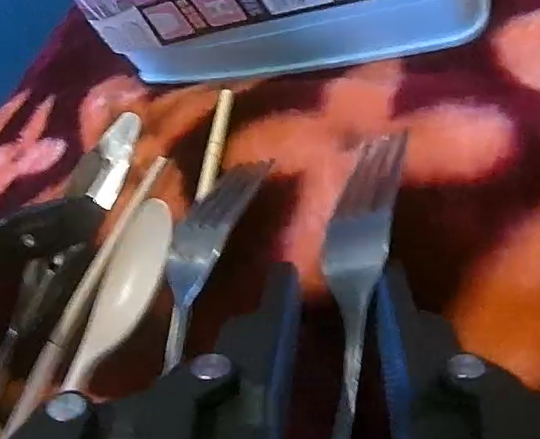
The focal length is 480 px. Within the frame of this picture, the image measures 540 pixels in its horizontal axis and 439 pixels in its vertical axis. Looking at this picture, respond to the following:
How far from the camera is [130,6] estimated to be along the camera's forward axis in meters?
0.19

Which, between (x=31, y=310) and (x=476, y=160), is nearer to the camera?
(x=476, y=160)

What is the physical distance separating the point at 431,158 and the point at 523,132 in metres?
0.03

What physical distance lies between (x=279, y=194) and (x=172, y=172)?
56 millimetres

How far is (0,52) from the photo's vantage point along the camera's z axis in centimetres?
58.3

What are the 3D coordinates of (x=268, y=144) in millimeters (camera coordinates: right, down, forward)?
(-1, -27, 174)

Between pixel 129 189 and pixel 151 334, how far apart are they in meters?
0.07

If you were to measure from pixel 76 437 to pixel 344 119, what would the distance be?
129 mm

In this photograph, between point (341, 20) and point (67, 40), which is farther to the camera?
point (67, 40)

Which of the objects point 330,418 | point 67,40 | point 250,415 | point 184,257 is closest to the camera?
point 250,415

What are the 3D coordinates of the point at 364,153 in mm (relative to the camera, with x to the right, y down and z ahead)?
(29, -20, 147)

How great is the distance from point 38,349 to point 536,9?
0.790 ft

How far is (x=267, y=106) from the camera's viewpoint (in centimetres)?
18.5

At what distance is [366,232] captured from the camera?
12.0 centimetres

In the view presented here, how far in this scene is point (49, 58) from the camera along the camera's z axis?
36.4cm

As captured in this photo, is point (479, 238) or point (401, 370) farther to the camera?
point (479, 238)

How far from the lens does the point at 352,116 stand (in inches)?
6.29

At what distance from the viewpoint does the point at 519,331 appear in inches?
3.89

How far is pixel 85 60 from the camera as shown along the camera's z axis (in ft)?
1.04

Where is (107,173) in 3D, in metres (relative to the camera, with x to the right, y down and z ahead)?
(-0.074, -0.019, 0.210)

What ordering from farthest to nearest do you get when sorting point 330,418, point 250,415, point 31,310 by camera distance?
point 31,310 → point 330,418 → point 250,415

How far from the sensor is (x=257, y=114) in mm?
186

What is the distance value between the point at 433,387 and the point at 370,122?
98 millimetres
